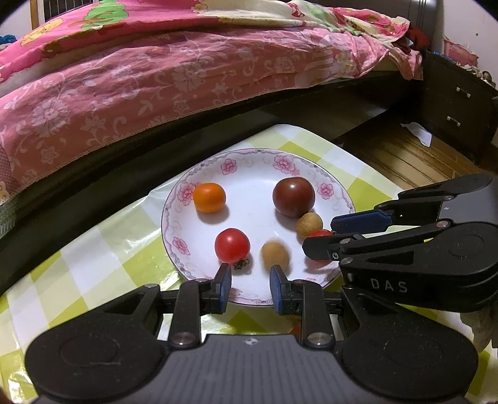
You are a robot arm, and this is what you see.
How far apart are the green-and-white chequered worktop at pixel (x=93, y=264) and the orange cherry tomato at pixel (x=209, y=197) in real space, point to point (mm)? 141mm.
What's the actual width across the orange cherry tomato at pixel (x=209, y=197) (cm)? 3.2cm.
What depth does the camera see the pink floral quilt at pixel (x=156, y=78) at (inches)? 7.9in.
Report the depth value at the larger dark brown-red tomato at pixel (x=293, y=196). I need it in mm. 210mm.
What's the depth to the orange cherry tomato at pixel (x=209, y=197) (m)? 0.220m.
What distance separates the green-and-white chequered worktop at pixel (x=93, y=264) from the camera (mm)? 193mm.
